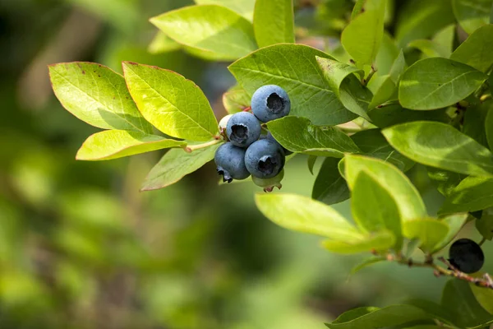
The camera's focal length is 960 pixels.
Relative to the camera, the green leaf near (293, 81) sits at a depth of 0.337 meters.
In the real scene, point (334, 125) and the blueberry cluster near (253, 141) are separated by 0.029 meters, point to point.
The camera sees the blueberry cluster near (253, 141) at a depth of 0.331 meters.
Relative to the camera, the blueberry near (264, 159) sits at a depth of 0.323 meters.
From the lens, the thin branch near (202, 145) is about 0.337 meters away.
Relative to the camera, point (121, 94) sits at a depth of 0.335 meters.
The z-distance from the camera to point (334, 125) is 0.333 meters.
